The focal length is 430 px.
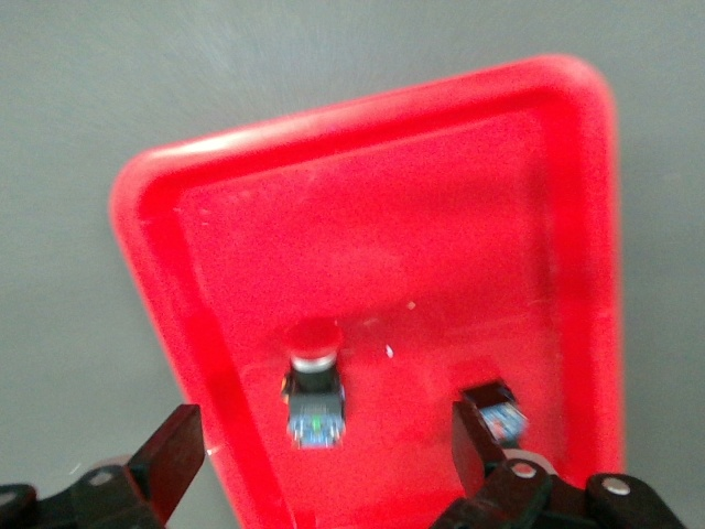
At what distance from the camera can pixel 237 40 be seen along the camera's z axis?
0.727 ft

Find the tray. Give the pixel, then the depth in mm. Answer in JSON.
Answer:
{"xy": [155, 241], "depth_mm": 239}

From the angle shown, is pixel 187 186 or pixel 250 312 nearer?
pixel 187 186

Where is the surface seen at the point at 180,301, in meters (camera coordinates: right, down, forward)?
(-0.105, 0.019, 0.254)

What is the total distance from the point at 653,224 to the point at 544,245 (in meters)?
0.069

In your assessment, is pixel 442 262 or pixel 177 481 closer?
pixel 177 481

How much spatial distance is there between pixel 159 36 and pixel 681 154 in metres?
0.299

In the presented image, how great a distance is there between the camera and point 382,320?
27.5 centimetres

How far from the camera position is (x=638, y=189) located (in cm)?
25.3

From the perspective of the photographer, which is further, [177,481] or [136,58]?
[136,58]

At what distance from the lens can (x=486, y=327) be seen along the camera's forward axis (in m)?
0.278

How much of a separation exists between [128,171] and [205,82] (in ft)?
0.205

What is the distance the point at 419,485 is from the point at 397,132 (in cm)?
25.3

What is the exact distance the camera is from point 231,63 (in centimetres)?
22.5

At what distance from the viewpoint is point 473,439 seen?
12.3cm

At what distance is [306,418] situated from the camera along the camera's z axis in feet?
0.872

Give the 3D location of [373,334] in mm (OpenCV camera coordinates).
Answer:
(12, 42, 278)

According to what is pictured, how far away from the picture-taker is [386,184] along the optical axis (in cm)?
24.7
